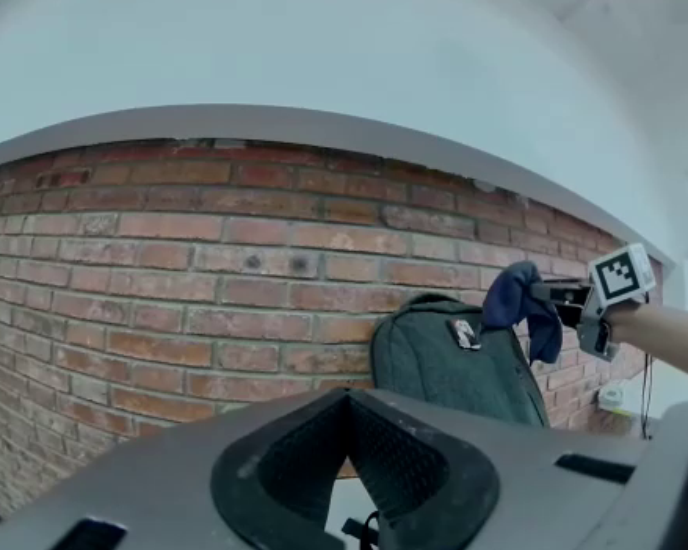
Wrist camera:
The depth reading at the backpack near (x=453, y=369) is 30.3cm.
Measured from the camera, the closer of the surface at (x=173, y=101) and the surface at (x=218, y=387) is the surface at (x=173, y=101).
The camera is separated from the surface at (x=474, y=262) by 51.0cm.
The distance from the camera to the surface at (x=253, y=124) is 34.8cm.
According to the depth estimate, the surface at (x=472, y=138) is 36.6cm from the camera.
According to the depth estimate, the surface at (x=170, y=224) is 38.7cm from the camera.
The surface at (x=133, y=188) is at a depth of 37.5cm.
